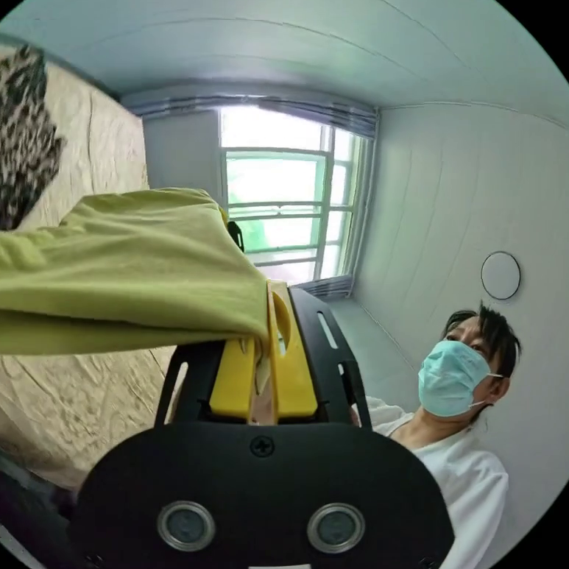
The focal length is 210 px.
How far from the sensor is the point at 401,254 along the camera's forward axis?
2270 mm

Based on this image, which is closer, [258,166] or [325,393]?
[325,393]

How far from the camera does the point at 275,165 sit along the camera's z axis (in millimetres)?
2221

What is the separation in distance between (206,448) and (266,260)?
2.748m

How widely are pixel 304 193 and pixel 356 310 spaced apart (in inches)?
72.61

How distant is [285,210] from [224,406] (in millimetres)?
2660

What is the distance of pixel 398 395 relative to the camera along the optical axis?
1863 mm

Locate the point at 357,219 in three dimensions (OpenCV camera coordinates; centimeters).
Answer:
(102.4, -89.4, 274.6)

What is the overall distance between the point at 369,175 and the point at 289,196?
1.084 m

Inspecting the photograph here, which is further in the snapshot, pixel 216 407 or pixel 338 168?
pixel 338 168

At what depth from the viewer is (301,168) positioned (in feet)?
7.656

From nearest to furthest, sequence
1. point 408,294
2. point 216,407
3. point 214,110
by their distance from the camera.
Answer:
point 216,407 → point 214,110 → point 408,294

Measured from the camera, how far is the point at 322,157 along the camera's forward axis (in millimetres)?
2323

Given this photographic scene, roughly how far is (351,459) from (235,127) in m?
2.540

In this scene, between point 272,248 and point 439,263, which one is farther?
point 272,248

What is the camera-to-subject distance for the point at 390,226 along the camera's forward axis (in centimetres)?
235.6

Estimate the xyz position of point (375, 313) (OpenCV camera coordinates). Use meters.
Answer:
(1.316, 0.413, 2.839)

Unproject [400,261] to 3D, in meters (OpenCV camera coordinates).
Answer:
(1.401, -0.273, 2.301)

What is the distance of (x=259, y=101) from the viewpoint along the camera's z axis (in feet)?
5.386

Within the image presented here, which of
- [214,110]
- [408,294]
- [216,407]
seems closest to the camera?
[216,407]

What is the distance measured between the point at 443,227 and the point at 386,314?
1358 mm

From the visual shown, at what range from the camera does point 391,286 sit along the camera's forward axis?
2.512 meters

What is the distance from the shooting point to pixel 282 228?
8.651ft
